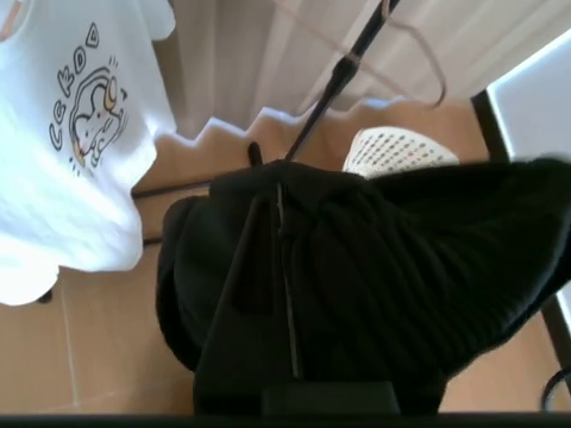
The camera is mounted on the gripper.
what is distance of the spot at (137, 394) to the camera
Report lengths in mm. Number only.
1174

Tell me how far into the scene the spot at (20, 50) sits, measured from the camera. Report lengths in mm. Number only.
361

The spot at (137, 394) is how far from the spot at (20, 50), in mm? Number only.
1102

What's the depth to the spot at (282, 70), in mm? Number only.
1193

